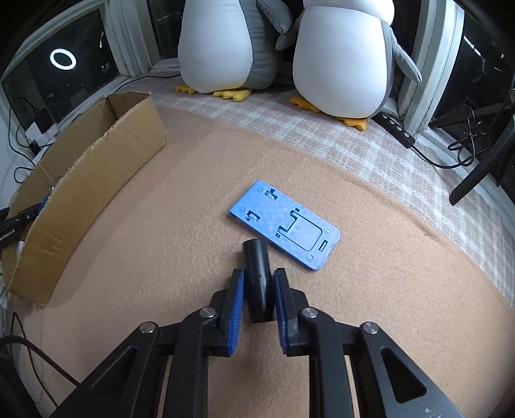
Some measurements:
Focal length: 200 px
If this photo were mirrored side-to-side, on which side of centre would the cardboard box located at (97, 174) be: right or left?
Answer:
Right
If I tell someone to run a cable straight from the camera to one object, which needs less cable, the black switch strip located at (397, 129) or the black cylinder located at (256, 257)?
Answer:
The black cylinder
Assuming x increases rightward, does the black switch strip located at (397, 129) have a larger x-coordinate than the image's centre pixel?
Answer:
Yes
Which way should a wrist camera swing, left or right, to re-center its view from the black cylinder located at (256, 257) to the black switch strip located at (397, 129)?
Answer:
Right
